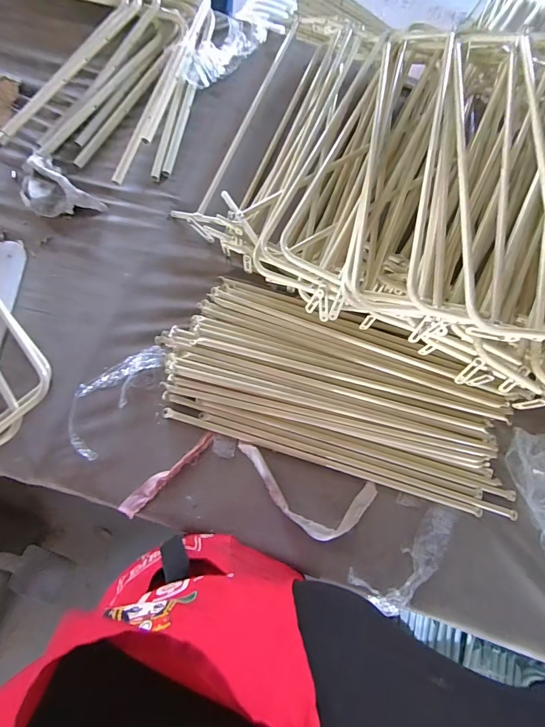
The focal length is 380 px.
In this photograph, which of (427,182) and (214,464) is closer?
(427,182)

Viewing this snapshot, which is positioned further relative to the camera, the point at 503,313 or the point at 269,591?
the point at 503,313

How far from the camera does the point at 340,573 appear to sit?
2.210ft

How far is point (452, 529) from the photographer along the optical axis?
2.315ft

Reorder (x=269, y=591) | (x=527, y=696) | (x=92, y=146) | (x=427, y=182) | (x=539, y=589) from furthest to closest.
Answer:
(x=92, y=146) > (x=539, y=589) > (x=427, y=182) > (x=269, y=591) > (x=527, y=696)

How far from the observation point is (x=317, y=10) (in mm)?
1110

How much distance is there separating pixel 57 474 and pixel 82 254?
1.436 ft

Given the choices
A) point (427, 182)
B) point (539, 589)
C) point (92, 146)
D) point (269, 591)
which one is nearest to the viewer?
point (269, 591)

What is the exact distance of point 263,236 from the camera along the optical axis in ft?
2.304

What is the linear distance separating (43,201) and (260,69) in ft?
2.099

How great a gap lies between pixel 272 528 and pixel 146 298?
0.513 meters

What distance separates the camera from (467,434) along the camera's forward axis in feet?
2.395

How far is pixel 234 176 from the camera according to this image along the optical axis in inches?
33.66

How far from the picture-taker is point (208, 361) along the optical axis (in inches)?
29.25

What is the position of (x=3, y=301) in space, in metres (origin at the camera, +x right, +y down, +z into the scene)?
(-0.534, -0.123, 0.754)

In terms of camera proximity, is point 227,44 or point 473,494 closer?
point 473,494

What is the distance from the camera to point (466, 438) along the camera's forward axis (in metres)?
0.731

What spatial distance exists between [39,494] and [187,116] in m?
1.278

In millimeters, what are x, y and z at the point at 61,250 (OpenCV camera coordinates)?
(-439, -235, 788)

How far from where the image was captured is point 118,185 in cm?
82.4

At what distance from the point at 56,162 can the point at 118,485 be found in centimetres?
70.2

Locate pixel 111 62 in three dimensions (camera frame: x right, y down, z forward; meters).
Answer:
(-0.382, -0.712, 0.886)

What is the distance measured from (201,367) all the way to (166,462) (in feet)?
0.616
